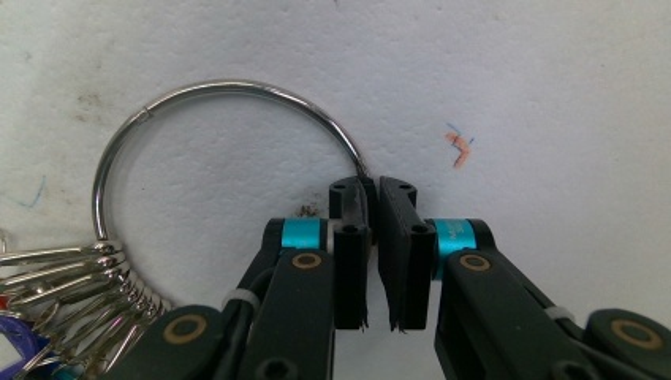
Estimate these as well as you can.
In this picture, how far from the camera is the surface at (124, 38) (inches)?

3.7

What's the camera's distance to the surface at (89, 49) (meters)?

0.094

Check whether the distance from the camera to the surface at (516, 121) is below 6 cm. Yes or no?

No

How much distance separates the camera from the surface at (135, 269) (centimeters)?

11.7

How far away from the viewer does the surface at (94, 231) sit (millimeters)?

112

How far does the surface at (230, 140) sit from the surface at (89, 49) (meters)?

0.044

